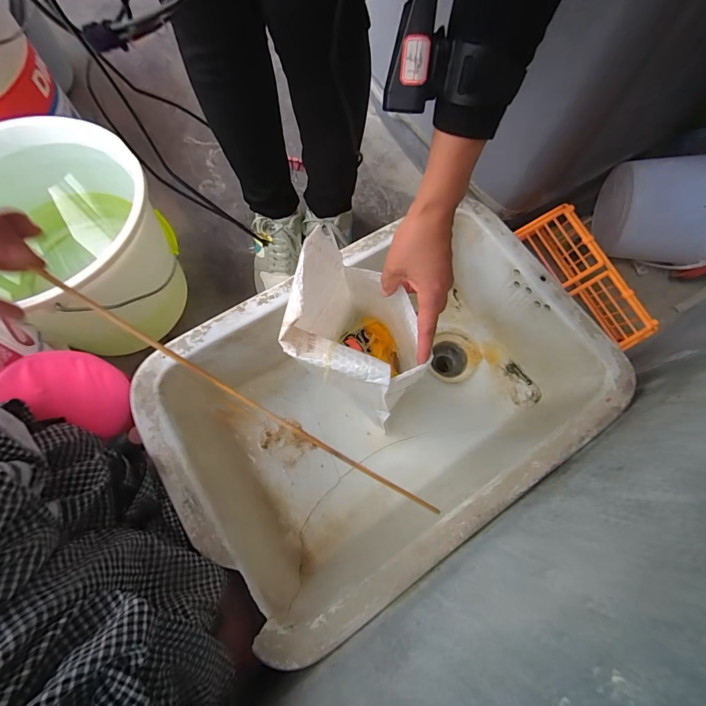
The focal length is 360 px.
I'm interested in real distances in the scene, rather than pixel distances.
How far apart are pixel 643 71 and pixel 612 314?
33.9cm

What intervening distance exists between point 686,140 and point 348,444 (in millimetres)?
977

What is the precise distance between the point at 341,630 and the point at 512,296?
0.504 metres

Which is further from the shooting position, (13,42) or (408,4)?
(13,42)

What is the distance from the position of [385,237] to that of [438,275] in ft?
0.739

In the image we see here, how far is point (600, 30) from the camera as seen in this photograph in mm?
413

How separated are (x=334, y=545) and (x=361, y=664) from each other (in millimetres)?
217

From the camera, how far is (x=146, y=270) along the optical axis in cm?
54.3

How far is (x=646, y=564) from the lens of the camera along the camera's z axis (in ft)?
0.739

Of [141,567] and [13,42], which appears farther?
[13,42]

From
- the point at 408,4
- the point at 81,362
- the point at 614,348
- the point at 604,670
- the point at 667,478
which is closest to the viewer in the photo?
the point at 604,670

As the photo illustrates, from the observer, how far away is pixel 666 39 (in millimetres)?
426

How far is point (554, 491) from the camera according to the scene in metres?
0.395

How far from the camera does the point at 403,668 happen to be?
0.282m

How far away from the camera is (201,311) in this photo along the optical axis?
27.59 inches

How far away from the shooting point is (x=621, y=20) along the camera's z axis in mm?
401

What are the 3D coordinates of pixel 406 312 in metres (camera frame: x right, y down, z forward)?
(0.061, -0.046, 0.410)

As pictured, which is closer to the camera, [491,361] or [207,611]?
[207,611]

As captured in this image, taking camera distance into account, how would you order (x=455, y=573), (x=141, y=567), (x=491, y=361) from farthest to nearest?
(x=491, y=361) → (x=455, y=573) → (x=141, y=567)

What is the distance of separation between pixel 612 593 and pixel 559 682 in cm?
6.6

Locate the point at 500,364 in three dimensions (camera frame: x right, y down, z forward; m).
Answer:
(0.268, 0.022, 0.656)

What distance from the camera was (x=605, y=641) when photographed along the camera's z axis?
0.638 ft

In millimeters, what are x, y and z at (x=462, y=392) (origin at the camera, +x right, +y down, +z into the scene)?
(198, 71, 652)
